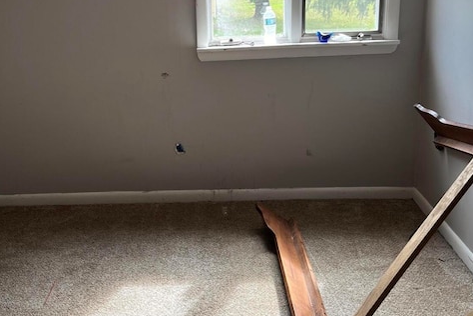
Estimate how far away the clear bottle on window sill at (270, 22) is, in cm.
335.0
